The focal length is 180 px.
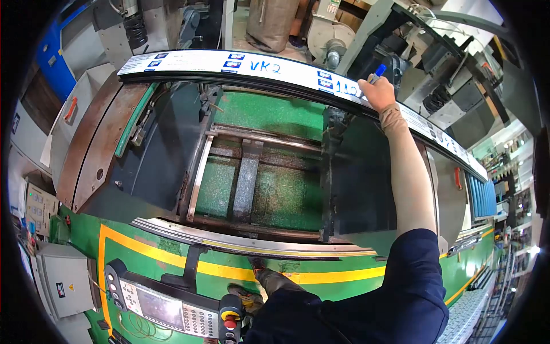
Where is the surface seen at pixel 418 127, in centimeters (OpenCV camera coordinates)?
(49.8, -16.4, 47.0)

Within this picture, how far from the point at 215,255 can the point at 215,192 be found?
0.553 meters

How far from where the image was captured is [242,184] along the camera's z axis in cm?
136.1

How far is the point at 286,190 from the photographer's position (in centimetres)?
159.6

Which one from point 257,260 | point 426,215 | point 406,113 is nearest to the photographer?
point 426,215

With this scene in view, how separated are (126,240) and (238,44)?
102.56 inches

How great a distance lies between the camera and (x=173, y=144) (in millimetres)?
679

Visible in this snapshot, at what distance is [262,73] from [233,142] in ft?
4.261

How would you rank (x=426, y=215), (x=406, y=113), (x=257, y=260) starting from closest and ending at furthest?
(x=426, y=215) < (x=406, y=113) < (x=257, y=260)

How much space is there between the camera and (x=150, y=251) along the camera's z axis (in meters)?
1.146

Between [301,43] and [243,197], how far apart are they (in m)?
2.262

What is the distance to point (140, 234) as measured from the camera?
1.184 meters

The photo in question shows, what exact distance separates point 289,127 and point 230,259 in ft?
4.832

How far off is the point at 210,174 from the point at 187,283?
43.65 inches

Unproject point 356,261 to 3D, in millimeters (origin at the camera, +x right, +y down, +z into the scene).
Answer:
(678, 778, 1311)

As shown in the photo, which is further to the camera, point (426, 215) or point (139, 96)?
point (139, 96)

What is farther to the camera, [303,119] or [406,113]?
[303,119]

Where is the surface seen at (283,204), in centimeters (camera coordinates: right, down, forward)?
(3.4, 27.5, 154.9)

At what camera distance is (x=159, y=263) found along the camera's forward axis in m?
1.203

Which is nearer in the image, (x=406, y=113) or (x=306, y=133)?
(x=406, y=113)

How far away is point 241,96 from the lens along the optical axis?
6.694ft

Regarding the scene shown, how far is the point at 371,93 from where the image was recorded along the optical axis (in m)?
0.339

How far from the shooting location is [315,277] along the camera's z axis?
1356 millimetres
